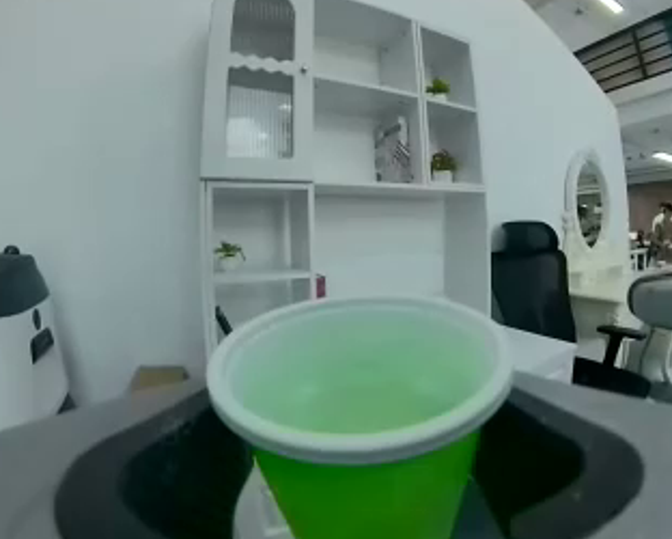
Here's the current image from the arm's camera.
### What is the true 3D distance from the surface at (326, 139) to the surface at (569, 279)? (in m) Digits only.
1.484

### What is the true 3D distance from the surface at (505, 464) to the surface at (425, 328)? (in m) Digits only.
0.051

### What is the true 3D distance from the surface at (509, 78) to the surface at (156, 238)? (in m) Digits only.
1.825

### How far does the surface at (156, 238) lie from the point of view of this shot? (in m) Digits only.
0.986

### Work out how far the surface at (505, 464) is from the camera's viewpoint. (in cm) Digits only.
8.9

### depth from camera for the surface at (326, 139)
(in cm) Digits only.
109.9

